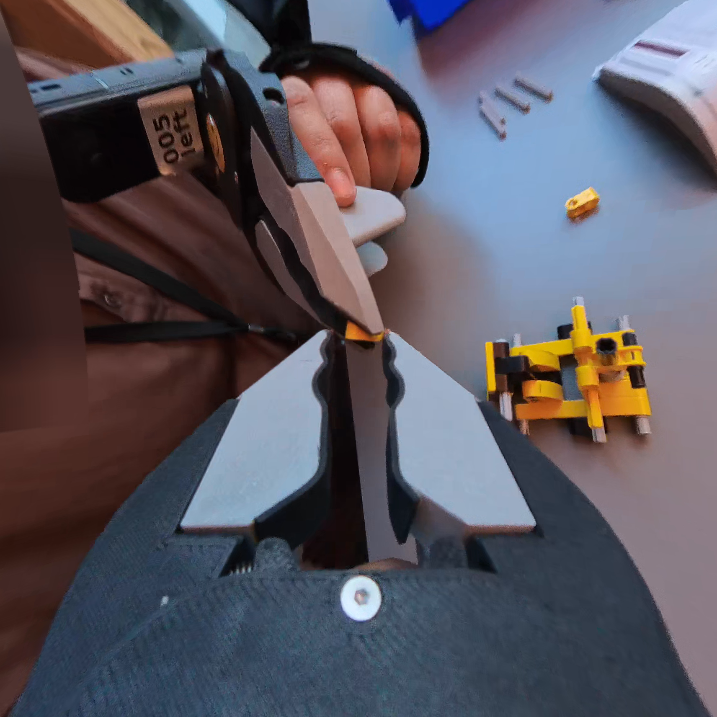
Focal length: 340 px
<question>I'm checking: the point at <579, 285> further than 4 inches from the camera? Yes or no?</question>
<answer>yes</answer>
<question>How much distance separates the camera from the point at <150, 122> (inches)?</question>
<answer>7 inches, roughly.</answer>
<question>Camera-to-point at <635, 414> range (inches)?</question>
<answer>Estimated at 6 inches.</answer>
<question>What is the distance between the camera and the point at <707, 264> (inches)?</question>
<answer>That's 6 inches.</answer>
